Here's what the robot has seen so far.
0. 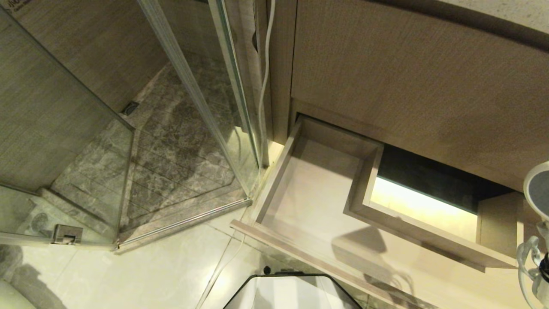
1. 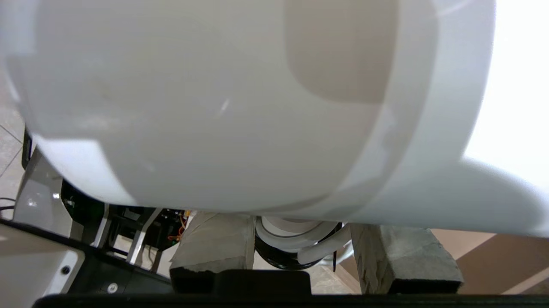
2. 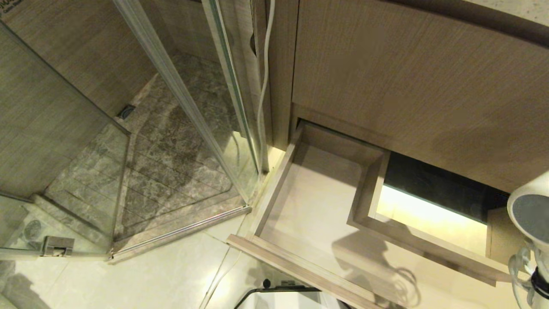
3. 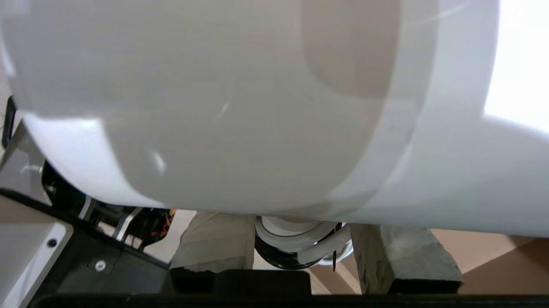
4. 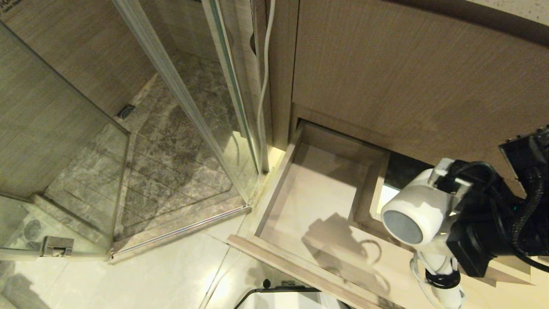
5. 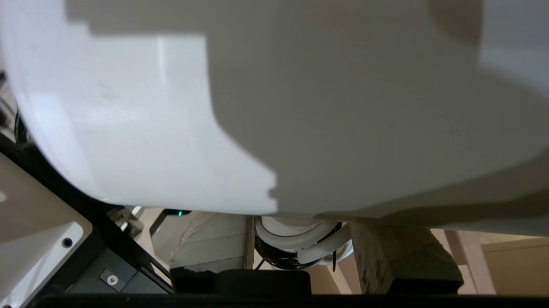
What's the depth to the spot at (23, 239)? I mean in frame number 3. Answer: approx. 31.6 cm
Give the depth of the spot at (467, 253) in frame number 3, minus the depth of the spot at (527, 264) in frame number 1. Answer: 9.7 cm
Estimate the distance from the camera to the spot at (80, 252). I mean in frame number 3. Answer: approx. 33.6 cm
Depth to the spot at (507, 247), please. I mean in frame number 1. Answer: approx. 50.7 cm
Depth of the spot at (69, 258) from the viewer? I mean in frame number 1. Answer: approx. 35.1 cm
